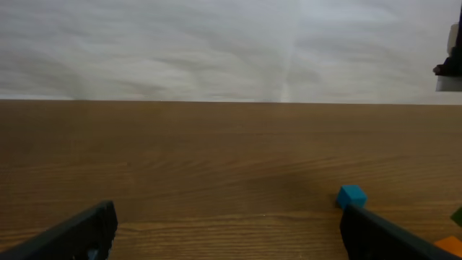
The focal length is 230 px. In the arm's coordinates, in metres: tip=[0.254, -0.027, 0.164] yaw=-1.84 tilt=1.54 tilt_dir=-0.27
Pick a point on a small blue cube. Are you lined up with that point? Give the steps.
Small blue cube: pixel (351, 195)
Spot straight below the gripper: below the image
Gap right in the image ≈ 0.175 m
Gap up in the image ≈ 0.186 m
Image right, in the arm's axes = (cos(yaw), sin(yaw)) = (cos(-1.84), sin(-1.84)) = (-0.266, -0.964)
Image up, in the arm's axes = (-sin(yaw), cos(yaw)) = (0.964, -0.266)
Move = gap right · image right + gap up · image up = 0.175 · (-0.266, -0.964) + 0.186 · (0.964, -0.266) = (0.133, -0.218) m
New position = tip + move = (0.254, -0.027) + (0.133, -0.218) = (0.387, -0.245) m
Distance to move = √(0.133² + (-0.218)²) = 0.255 m
Lined up (within 0.02 m)? 0.255 ≥ 0.02, so no
